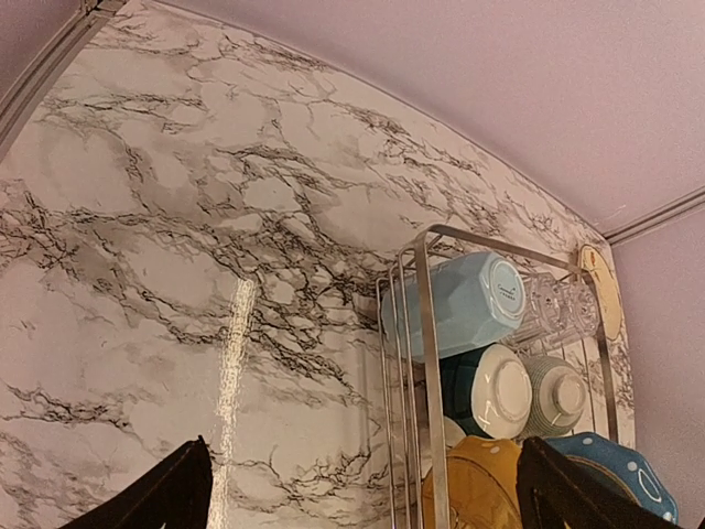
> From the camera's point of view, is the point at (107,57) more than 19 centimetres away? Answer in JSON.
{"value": true}
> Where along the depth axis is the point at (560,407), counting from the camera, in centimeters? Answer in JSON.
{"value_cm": 34.8}
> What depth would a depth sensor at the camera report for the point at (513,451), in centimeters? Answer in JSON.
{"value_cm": 21.6}
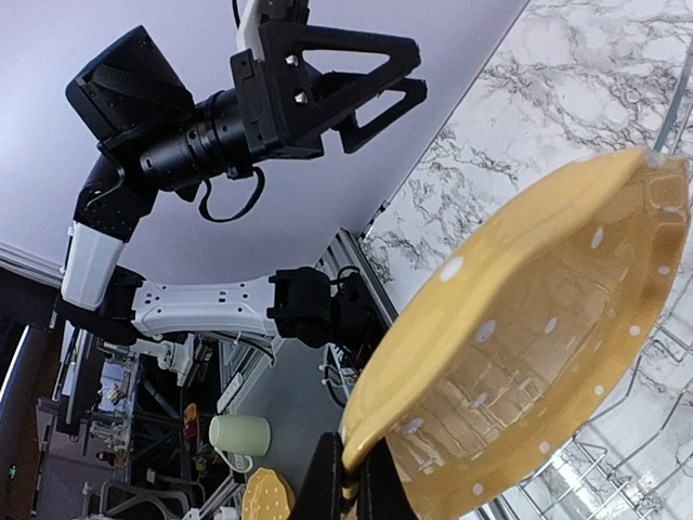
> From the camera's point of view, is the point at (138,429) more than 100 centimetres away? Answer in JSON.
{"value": true}
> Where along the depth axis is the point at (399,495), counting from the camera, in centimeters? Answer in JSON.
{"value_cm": 6.3}
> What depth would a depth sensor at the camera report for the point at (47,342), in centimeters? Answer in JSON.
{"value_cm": 348.2}
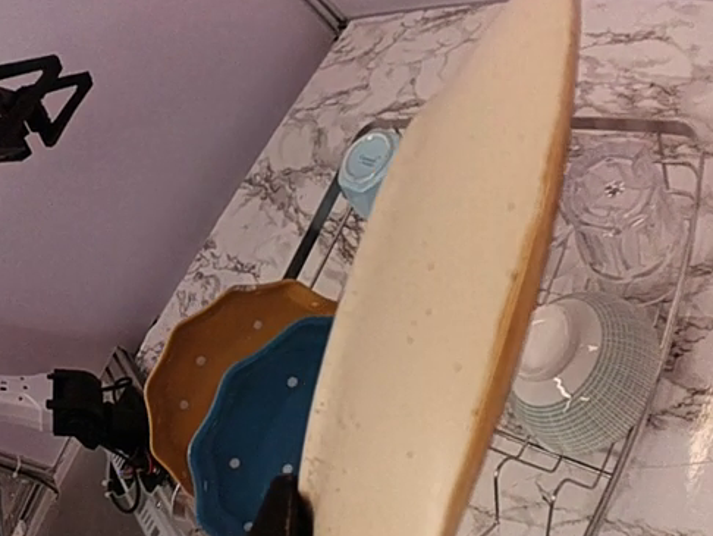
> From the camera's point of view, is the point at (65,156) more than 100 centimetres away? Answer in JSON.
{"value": false}
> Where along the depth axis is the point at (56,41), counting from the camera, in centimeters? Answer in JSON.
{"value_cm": 61.0}
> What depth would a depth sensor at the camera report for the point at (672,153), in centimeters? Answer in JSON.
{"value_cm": 37.2}
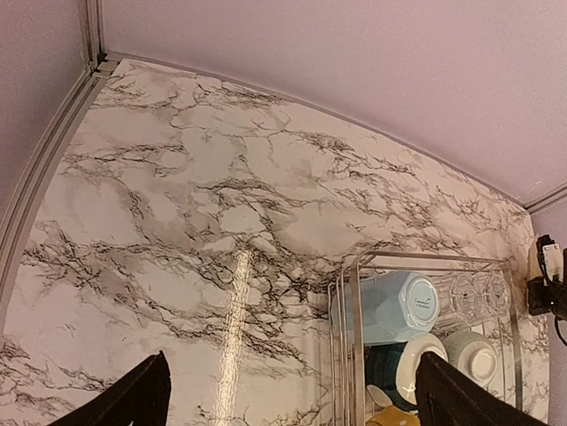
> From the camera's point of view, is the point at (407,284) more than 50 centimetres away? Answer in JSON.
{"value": false}
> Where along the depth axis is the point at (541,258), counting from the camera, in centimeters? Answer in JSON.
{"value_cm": 41.1}
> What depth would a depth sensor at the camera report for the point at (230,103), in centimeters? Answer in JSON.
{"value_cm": 44.9}
